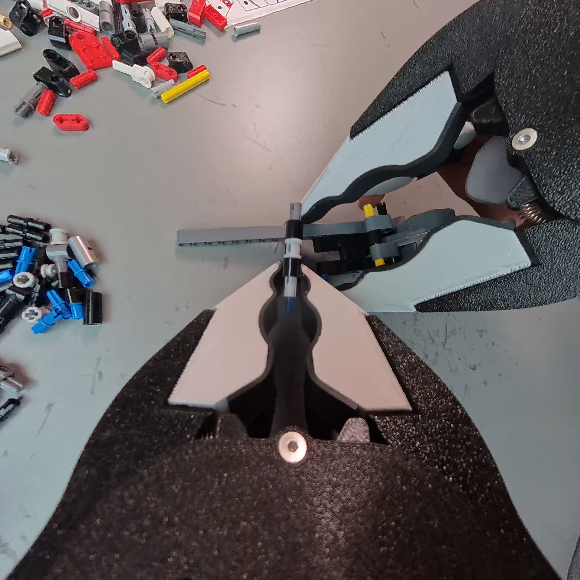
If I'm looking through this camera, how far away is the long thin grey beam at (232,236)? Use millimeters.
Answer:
149 millimeters.
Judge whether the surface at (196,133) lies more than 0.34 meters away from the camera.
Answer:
No.
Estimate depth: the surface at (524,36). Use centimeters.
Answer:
7.2 centimeters.
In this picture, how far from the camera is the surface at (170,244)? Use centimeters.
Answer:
14.4 centimeters.
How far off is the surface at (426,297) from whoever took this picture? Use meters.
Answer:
0.102 meters.
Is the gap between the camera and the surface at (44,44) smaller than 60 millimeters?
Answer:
No.
